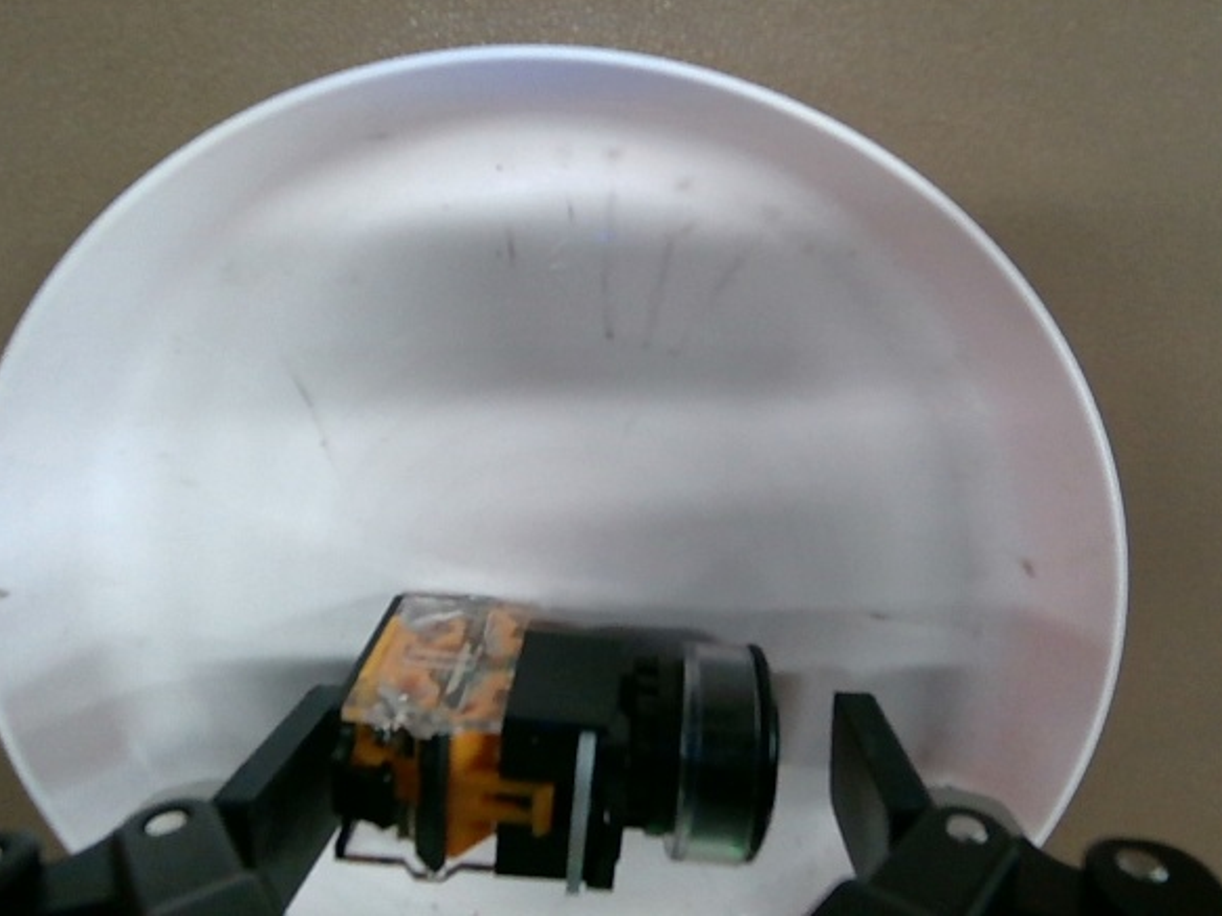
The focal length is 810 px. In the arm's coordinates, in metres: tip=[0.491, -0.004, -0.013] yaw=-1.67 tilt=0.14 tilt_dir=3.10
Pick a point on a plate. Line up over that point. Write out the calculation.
Plate: at (573, 330)
Going straight down, the gripper lands at: (601, 711)
Error right in the image ≈ -0.002 m
Error up in the image ≈ 0.079 m
Image right, in the arm's axes = (cos(yaw), sin(yaw)) = (cos(-1.67), sin(-1.67)) = (-0.099, -0.995)
Image up, in the arm's axes = (-sin(yaw), cos(yaw)) = (0.995, -0.099)
Move = error right * image right + error up * image up = -0.002 * (-0.099, -0.995) + 0.079 * (0.995, -0.099) = (0.079, -0.006) m
New position = tip + move = (0.491, -0.004) + (0.079, -0.006) = (0.570, -0.010) m
Length of the move = sqrt(0.079^2 + (-0.006)^2) = 0.079 m
Lined up before the move (within 0.02 m)? 0.079 >= 0.02, so no
